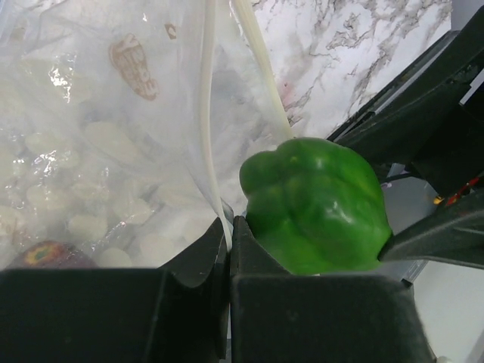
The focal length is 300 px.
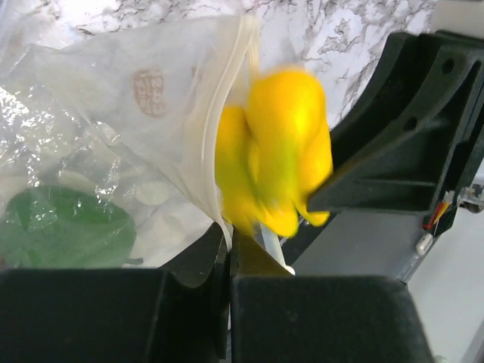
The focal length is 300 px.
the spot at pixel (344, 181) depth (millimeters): 187
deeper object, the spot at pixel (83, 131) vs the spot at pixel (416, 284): spot at pixel (416, 284)
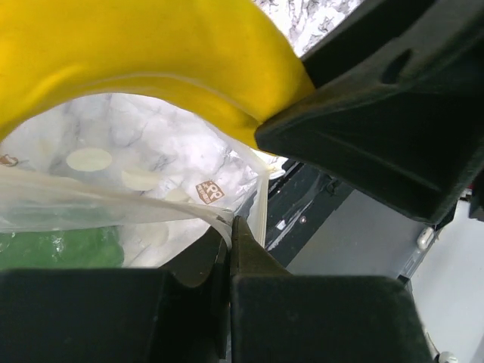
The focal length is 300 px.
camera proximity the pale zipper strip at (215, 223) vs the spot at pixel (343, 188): pale zipper strip at (215, 223)
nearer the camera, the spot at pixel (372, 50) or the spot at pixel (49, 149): spot at pixel (372, 50)
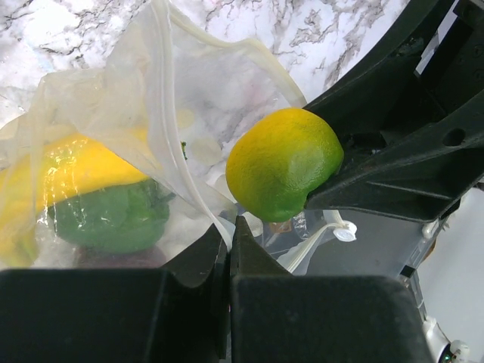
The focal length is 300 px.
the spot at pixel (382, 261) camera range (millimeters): 692
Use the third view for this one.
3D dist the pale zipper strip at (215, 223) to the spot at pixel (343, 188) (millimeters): 433
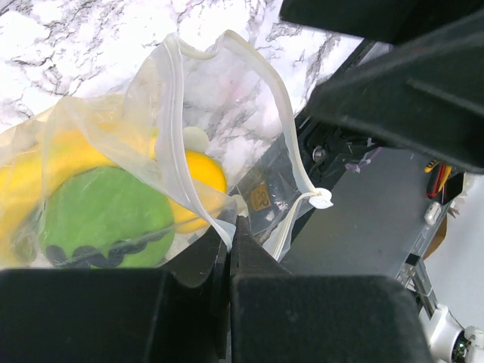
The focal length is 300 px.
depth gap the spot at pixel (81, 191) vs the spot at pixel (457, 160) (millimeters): 114
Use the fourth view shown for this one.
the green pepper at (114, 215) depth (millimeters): 226
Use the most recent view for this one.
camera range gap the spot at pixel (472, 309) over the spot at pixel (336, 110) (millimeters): 1947
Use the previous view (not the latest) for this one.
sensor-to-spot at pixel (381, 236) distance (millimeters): 660
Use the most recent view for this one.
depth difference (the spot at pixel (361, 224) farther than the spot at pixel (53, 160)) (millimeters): 367
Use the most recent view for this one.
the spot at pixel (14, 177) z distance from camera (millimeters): 238
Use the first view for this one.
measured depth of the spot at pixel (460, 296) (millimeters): 2134
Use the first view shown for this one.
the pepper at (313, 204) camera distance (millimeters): 121
